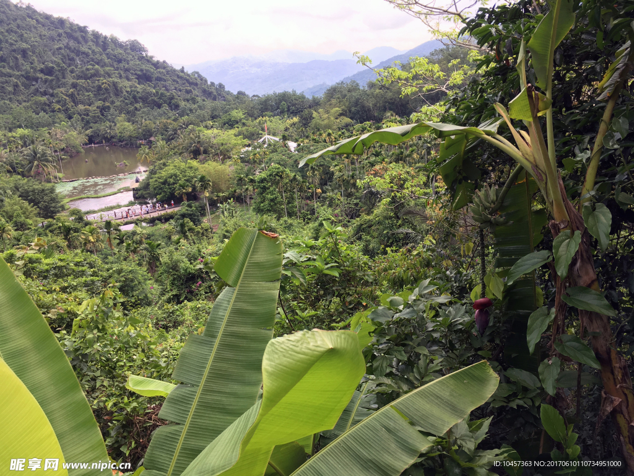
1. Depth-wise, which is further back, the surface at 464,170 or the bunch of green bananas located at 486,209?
The surface at 464,170.
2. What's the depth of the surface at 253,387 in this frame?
Approximately 1.99 m.
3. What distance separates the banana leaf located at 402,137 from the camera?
Approximately 2.20 m.
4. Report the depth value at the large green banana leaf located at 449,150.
Approximately 2.50 m.
